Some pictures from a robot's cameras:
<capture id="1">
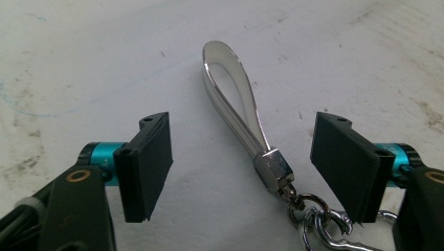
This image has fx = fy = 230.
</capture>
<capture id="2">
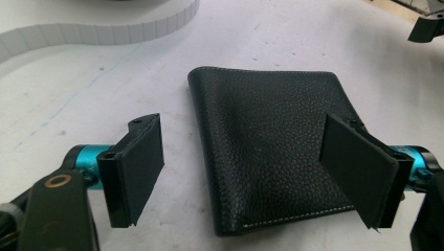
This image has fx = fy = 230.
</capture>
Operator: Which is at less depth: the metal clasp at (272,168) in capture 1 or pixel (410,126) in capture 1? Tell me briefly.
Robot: It's the metal clasp at (272,168) in capture 1.
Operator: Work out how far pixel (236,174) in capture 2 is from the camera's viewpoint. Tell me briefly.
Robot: Its depth is about 10.9 centimetres.
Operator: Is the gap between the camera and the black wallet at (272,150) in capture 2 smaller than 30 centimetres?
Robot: Yes
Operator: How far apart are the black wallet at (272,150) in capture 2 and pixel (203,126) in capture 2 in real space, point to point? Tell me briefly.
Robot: The distance is about 3.9 centimetres.
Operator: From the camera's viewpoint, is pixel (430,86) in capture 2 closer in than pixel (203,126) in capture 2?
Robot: No
